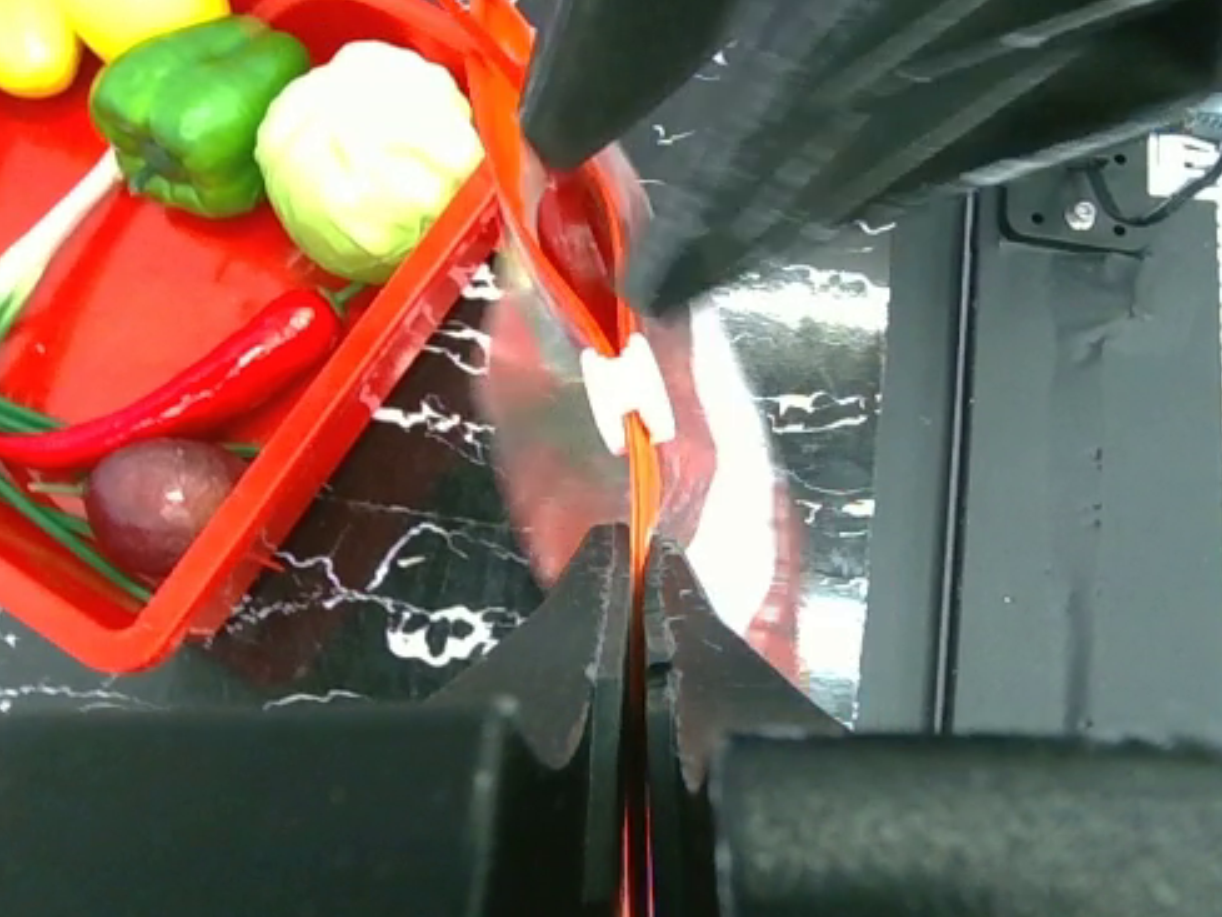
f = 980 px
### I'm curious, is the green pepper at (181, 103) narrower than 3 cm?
no

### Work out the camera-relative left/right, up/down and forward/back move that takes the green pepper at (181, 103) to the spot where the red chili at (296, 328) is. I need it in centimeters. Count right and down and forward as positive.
4.3, 9.2, 1.8

